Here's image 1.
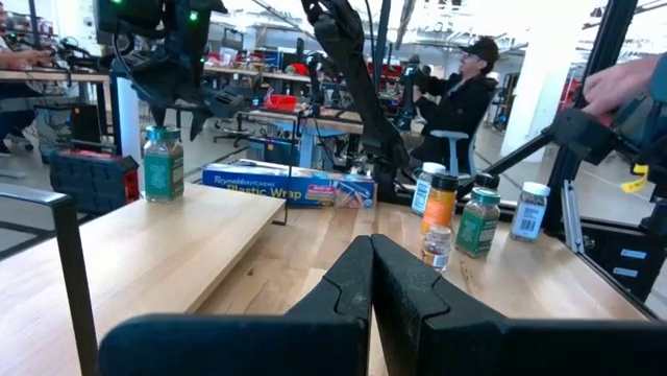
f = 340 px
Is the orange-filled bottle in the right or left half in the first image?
right
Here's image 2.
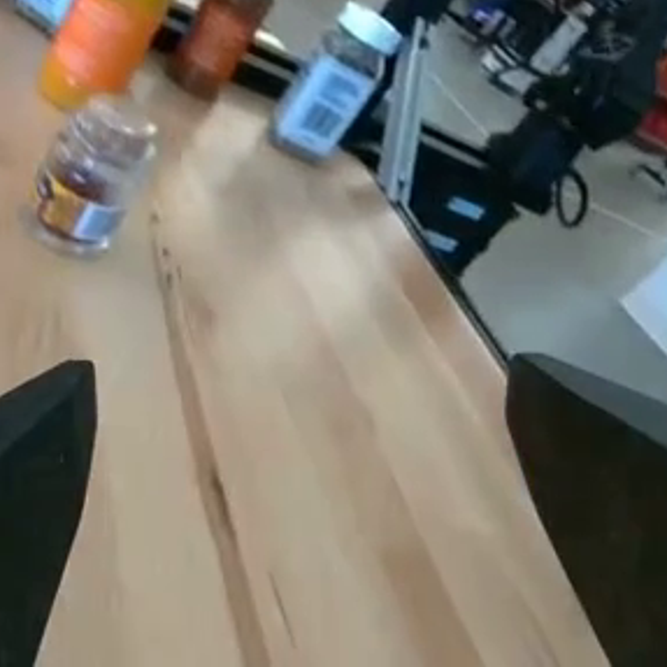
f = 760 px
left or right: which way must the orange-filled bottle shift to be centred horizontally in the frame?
right
